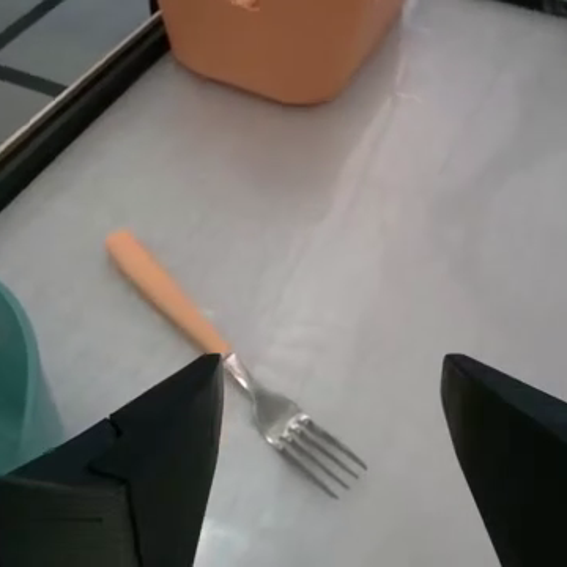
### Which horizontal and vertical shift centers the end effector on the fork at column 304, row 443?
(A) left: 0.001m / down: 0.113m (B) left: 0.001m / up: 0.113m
A

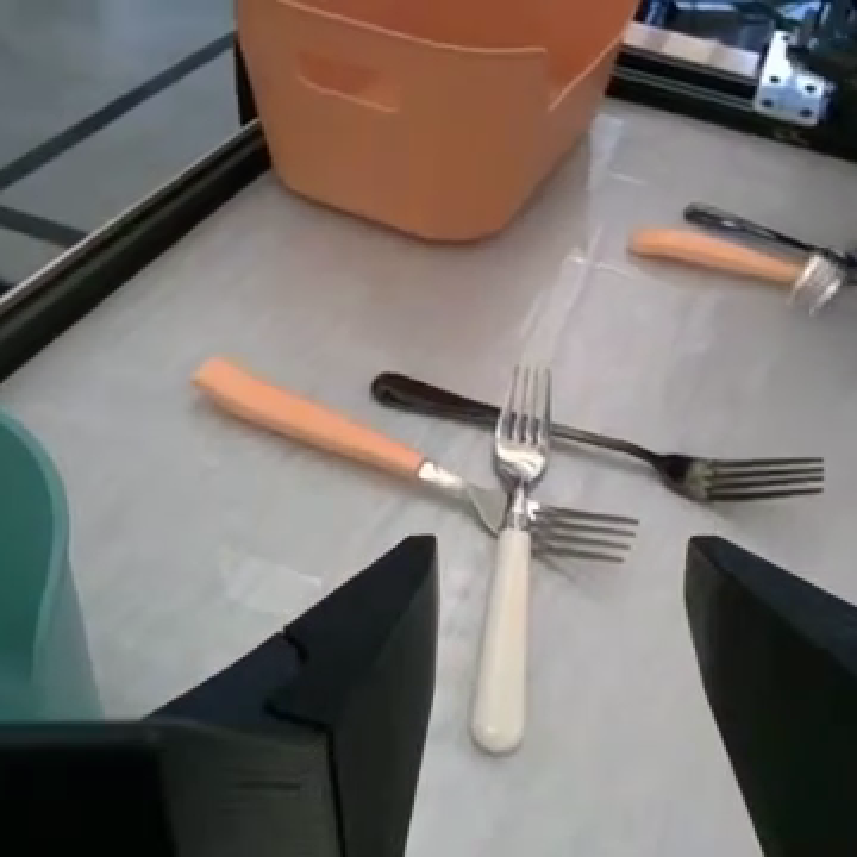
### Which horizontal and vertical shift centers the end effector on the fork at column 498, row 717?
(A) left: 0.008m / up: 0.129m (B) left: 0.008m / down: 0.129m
B

